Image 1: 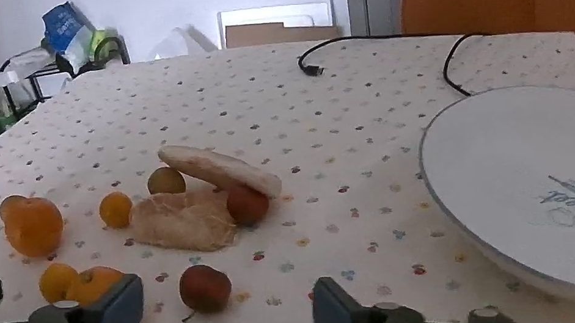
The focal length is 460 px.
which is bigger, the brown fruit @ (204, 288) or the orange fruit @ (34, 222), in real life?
orange fruit
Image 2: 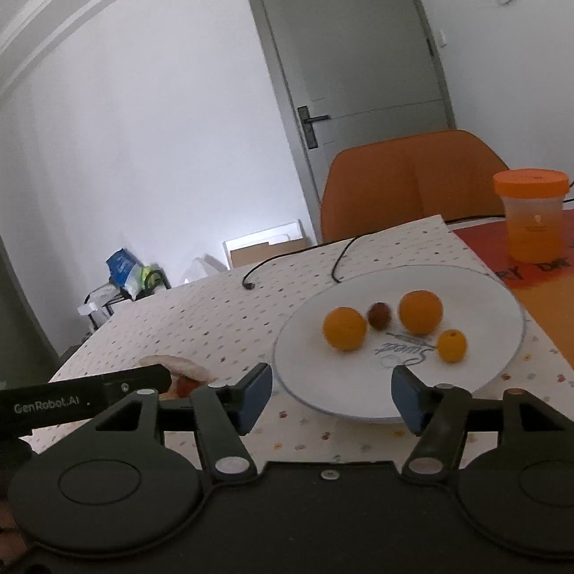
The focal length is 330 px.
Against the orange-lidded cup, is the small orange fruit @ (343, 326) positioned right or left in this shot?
left
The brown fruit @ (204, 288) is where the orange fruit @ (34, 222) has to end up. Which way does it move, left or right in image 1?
right
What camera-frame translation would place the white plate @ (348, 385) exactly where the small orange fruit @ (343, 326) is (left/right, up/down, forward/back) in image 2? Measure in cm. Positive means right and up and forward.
-0.3, 4.6, 2.6
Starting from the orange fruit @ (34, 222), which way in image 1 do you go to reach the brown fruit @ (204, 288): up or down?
down
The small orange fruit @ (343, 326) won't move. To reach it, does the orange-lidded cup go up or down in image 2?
down
